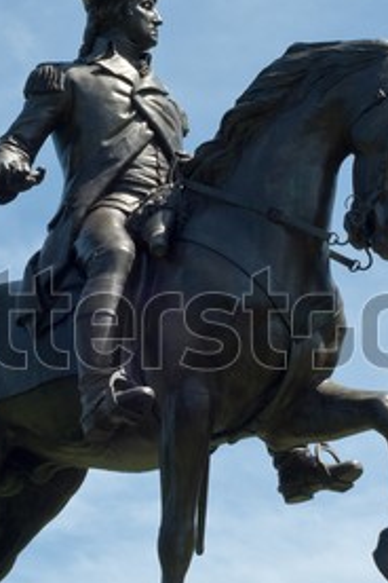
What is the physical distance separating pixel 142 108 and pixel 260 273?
1763 millimetres

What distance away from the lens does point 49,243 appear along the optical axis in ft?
42.7

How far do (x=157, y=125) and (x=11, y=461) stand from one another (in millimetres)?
2097

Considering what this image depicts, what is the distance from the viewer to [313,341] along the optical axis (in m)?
12.0

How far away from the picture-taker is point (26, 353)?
508 inches

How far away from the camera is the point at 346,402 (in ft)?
39.5

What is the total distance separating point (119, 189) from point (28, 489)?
201 cm

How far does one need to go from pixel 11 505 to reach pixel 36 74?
256cm

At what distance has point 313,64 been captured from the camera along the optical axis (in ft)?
40.4

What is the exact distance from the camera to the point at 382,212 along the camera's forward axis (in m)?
11.9

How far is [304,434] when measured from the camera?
12.2 m

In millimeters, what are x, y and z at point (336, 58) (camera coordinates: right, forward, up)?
(747, 12276, 1224)

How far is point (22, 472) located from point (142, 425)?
1663mm

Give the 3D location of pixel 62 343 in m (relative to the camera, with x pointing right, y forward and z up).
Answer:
(-0.72, 12.64, -0.28)

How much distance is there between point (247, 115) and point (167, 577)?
253 centimetres

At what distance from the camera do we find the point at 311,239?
1214 cm

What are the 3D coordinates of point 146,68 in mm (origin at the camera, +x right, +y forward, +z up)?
(-280, 13723, 1309)

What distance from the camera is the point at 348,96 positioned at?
12.1 meters
